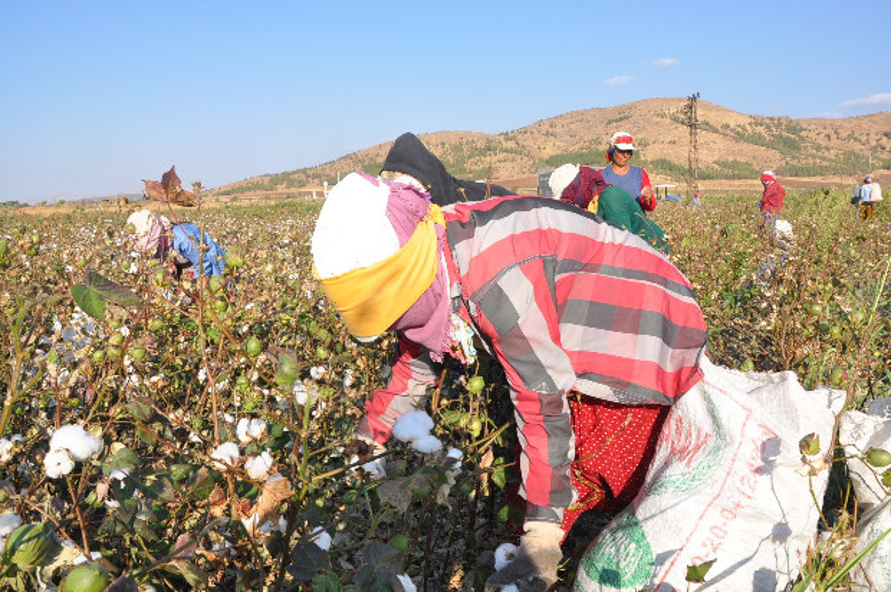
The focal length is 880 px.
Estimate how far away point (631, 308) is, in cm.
203.9
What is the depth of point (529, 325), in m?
1.866
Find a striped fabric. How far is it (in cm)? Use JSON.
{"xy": [558, 326], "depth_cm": 200.5}
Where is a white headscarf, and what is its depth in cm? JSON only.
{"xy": [352, 227], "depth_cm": 173.6}
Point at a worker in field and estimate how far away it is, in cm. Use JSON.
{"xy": [532, 322], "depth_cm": 187.0}
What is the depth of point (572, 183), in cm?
395.3
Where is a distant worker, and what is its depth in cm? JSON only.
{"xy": [434, 173], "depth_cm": 307.9}
